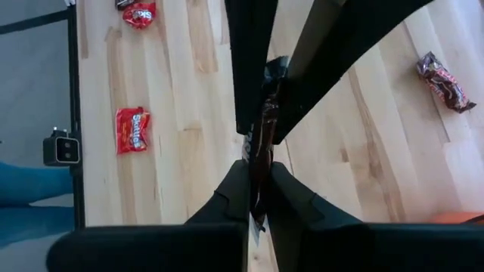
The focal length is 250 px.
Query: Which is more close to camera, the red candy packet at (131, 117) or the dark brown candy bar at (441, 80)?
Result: dark brown candy bar
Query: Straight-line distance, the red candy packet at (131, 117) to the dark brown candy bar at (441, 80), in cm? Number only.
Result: 48.3
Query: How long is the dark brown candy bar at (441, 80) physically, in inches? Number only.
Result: 3.7
